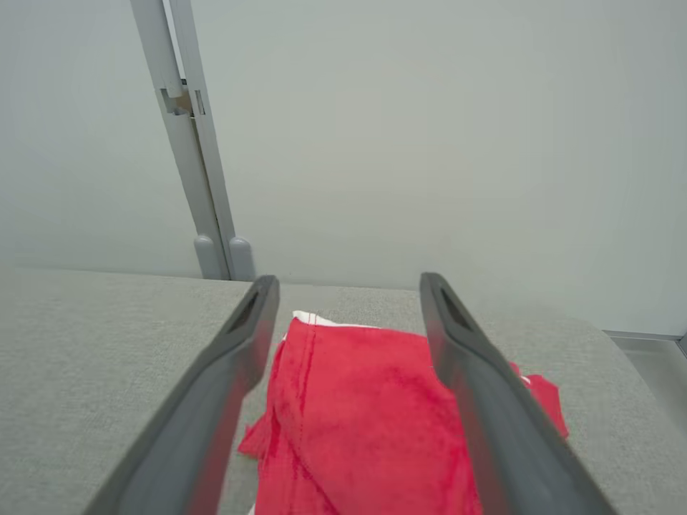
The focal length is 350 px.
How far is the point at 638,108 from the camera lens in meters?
0.500

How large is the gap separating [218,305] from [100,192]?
16.56 inches

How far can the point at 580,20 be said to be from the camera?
441mm

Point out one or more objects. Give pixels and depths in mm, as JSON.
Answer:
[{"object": "red garment", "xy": [363, 407], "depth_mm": 251}]

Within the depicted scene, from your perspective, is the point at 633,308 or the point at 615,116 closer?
the point at 615,116

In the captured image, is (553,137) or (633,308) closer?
(553,137)

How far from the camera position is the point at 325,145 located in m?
0.552

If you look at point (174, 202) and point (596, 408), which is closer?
point (596, 408)

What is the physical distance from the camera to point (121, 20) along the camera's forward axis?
18.12 inches

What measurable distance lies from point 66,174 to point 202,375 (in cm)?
71.4

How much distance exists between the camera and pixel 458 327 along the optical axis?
8.8 centimetres

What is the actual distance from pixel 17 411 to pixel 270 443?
0.213 meters

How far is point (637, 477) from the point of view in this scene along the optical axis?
10.45 inches

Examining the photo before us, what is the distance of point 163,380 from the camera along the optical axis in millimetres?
293

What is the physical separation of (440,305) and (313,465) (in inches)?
6.91

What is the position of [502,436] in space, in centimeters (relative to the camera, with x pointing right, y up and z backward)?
(2.8, -3.1, -6.2)

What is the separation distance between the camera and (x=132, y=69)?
0.497m

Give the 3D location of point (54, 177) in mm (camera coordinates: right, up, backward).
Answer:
(-511, 141, -600)
